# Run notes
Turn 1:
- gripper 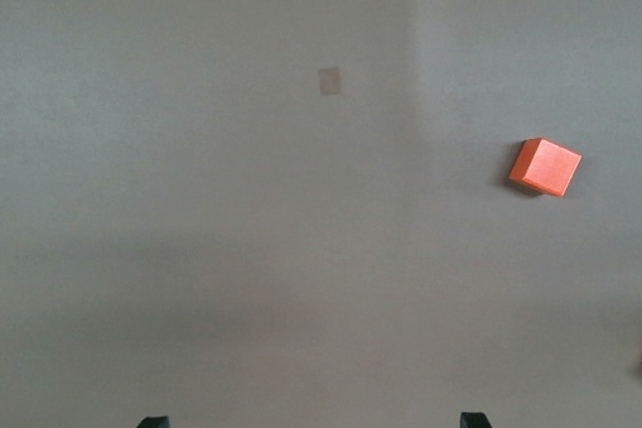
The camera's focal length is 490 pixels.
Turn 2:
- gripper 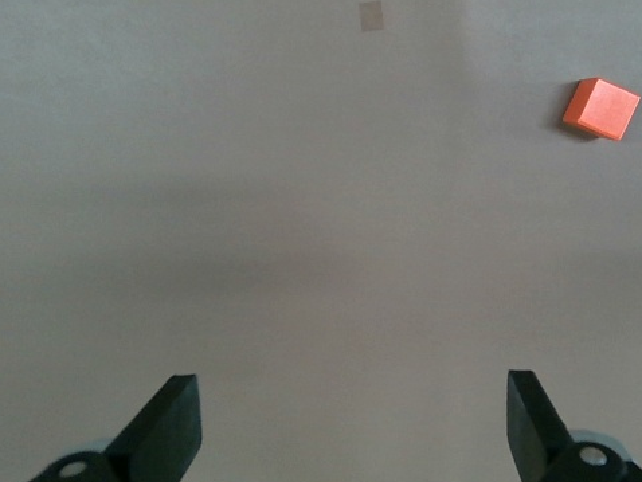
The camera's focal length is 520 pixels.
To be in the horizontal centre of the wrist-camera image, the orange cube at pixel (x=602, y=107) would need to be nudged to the left.
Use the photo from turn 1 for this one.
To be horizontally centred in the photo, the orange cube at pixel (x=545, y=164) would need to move left.
